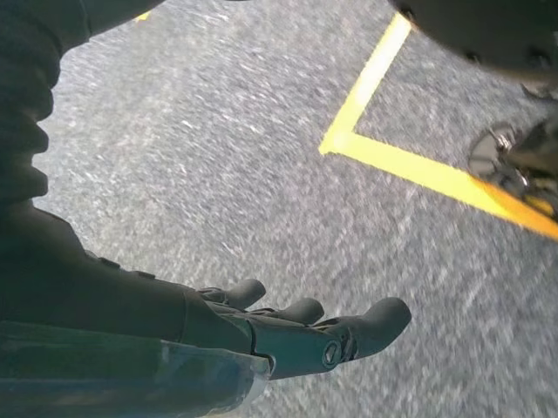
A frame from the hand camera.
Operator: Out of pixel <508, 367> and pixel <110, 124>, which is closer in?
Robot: Pixel <508, 367> is closest.
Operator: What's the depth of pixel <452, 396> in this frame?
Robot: I'd say 52.0 cm.
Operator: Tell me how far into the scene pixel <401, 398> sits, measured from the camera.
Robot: The depth is 56.0 cm.
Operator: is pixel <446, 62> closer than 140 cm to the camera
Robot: yes
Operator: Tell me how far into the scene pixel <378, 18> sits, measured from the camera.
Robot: 78.2 cm.
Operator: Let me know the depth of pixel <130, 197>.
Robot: It's roughly 109.5 cm from the lens.
